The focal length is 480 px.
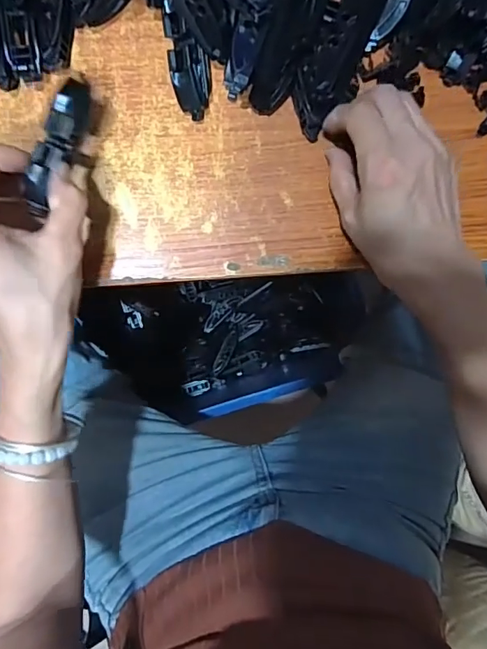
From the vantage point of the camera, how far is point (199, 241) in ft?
1.054

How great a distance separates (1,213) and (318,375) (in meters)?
0.576

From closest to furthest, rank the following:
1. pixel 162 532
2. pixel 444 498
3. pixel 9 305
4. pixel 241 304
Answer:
pixel 9 305, pixel 162 532, pixel 444 498, pixel 241 304

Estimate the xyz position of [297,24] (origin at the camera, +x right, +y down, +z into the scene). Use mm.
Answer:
(32, -177, 282)

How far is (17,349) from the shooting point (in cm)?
26.4

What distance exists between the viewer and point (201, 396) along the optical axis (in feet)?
2.324

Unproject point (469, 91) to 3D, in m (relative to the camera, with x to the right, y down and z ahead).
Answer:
(0.154, -0.158, 0.326)

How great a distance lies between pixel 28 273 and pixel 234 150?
15.5cm

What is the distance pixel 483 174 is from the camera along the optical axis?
33.3cm

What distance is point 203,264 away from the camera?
323mm

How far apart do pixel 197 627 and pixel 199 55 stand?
0.379m

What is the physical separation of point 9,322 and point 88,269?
7.1 cm

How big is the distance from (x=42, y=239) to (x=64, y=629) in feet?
0.833

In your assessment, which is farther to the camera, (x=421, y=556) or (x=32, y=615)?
(x=421, y=556)

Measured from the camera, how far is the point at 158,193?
1.040 feet

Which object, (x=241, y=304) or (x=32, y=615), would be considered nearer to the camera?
(x=32, y=615)

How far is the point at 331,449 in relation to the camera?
46.5cm

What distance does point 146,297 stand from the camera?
0.719m

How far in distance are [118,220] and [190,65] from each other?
10.5cm

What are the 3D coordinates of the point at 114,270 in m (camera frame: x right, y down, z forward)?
(-0.085, -0.036, 0.317)

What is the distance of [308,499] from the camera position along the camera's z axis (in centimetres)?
42.0

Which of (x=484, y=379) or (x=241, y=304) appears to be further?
(x=241, y=304)

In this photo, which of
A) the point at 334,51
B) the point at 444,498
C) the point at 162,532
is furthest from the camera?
the point at 444,498
